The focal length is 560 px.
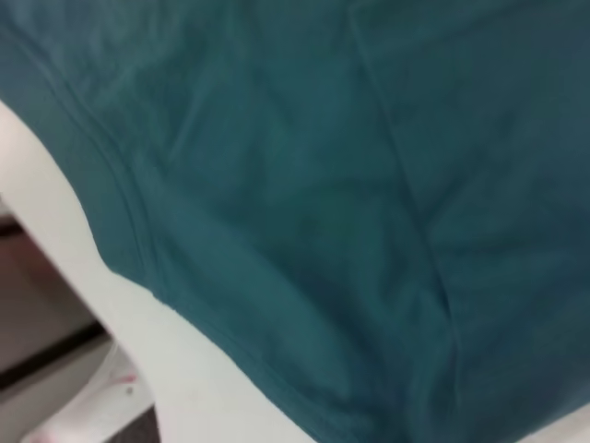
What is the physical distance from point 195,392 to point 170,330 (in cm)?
2.8

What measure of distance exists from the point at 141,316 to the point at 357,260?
10.0 centimetres

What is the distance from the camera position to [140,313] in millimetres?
236

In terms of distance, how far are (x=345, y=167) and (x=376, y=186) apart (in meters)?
0.013

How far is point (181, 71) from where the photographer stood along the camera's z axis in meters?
0.217

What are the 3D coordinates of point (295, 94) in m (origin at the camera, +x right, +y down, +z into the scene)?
(-0.002, -0.045, 0.197)

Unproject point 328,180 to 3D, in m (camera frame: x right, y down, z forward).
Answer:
(0.010, -0.015, 0.196)

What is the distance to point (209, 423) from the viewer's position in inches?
9.26

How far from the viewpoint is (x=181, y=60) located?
21.6cm

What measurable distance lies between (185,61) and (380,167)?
0.285ft

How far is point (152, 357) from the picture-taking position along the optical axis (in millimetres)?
237

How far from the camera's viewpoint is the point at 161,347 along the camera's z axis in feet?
0.773

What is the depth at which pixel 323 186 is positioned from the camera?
0.647 ft

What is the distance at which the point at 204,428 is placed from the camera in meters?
0.236
